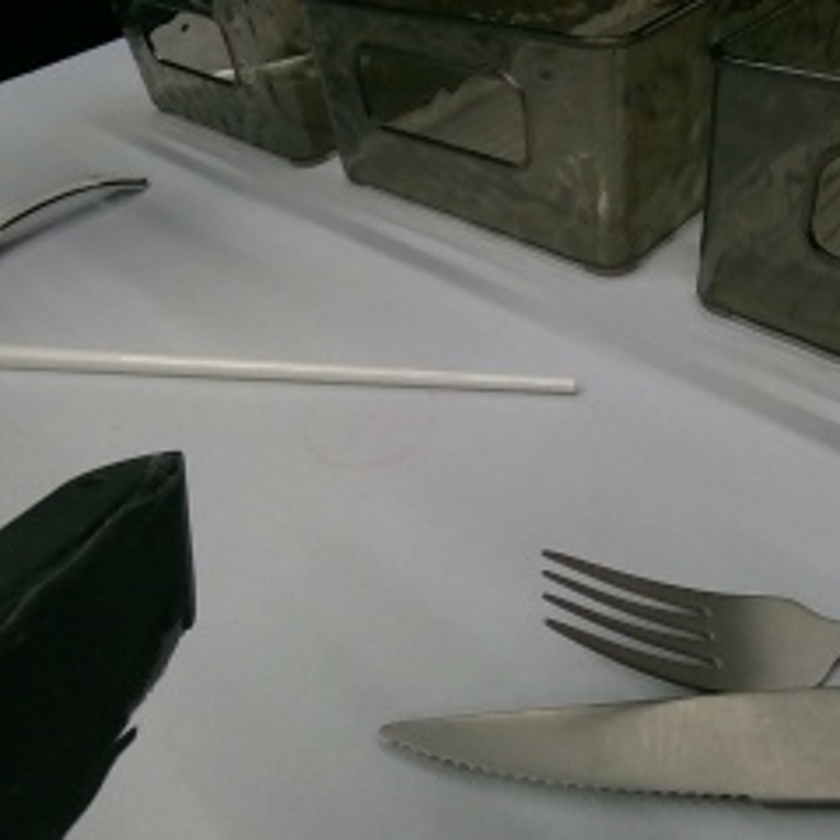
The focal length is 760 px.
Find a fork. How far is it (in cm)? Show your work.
Pixel: (750, 642)
Opposite edges: (713, 692), (731, 596)
Apparent span = √((731 - 713)² + (692 - 596)²) = 98 px
Real span ≈ 2.1 cm
Distance from the camera = focal length × real span / apparent span = 760 × 2.1 / 98 = 16.3 cm
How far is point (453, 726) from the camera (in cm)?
15.4
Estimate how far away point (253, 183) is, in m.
0.344
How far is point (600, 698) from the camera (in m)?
0.156
